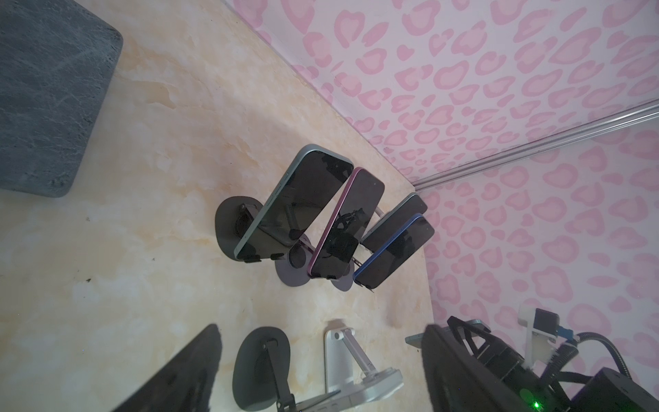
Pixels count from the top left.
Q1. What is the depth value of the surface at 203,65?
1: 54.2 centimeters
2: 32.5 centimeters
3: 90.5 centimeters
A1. 2

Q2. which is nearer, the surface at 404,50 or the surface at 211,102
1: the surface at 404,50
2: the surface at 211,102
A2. 2

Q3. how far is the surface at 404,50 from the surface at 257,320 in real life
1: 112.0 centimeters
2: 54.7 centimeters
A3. 2

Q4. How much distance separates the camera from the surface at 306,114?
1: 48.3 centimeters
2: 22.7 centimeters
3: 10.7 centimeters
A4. 1

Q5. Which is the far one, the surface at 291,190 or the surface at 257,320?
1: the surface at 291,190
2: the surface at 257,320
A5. 2

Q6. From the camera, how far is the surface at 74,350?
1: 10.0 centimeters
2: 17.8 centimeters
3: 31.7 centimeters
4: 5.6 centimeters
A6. 2

